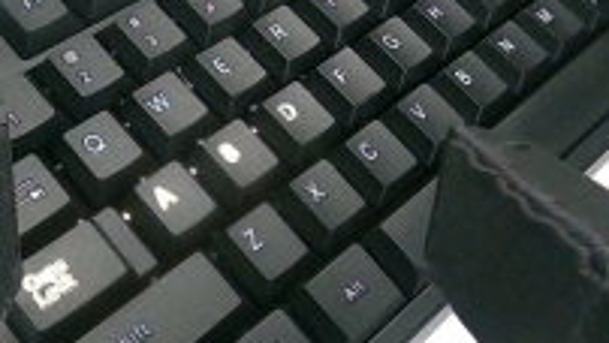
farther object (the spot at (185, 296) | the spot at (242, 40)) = The spot at (242, 40)
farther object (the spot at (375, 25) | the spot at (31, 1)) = The spot at (375, 25)
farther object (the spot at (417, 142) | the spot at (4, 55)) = The spot at (417, 142)
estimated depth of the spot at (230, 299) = 12.9 centimetres
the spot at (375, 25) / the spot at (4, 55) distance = 9.6 centimetres
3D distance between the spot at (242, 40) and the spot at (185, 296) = 7.0 centimetres
